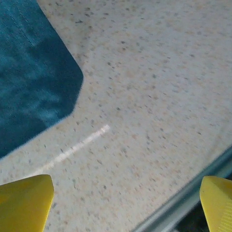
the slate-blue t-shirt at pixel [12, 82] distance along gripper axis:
5.3 centimeters
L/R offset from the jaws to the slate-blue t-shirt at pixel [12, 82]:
Left by 7.6 centimeters
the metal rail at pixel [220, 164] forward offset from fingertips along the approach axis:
14.8 centimeters
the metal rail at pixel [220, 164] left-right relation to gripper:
Right
